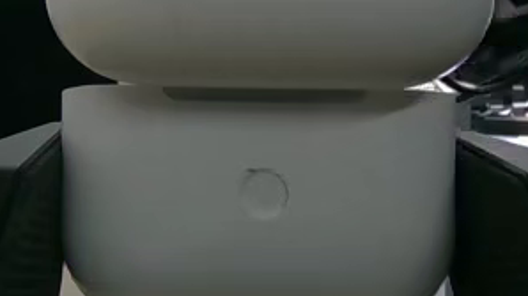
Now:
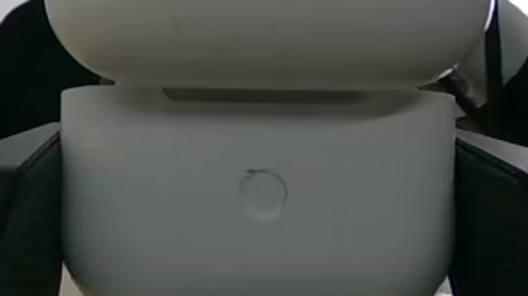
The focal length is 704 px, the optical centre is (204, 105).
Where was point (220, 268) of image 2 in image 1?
moved
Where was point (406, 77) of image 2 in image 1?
on the gripper
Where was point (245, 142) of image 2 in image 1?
moved
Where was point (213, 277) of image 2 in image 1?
moved
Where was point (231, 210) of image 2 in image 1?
moved
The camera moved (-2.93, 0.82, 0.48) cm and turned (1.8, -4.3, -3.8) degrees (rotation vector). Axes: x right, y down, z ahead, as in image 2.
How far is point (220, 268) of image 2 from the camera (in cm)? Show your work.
Match in image 1: it moved, so can't triangulate
Depth by eye: about 8.5 cm
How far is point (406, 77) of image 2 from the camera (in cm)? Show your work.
Match in image 1: it moves with the camera, so can't triangulate
Depth by eye: about 8.2 cm
